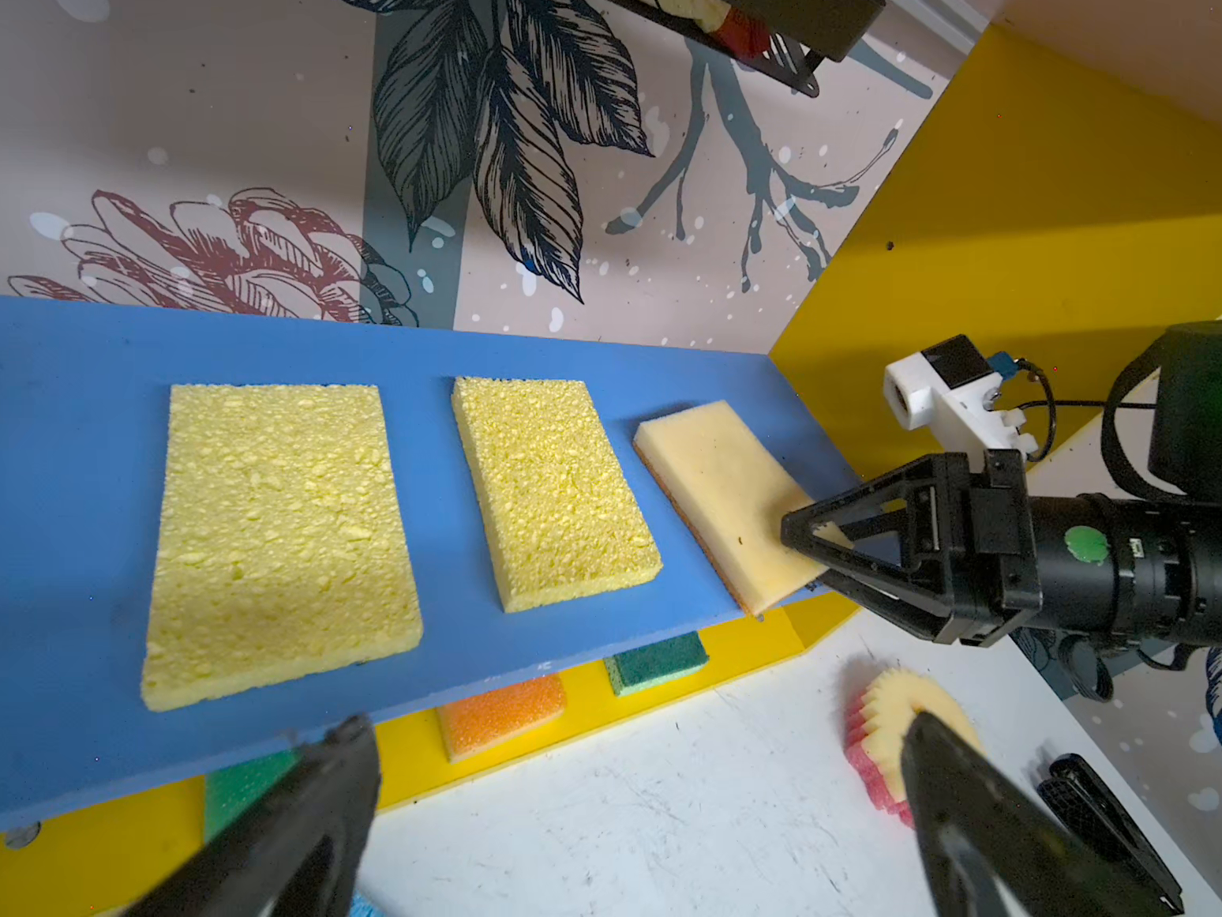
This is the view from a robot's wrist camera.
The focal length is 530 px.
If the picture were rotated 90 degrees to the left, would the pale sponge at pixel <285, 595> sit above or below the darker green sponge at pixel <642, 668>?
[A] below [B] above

[A]

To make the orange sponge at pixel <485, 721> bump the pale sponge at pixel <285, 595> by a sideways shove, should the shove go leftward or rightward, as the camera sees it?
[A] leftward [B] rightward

[A]

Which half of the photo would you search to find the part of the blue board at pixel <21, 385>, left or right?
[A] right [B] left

[B]

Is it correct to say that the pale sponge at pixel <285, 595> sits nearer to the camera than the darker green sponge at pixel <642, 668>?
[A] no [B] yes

[B]

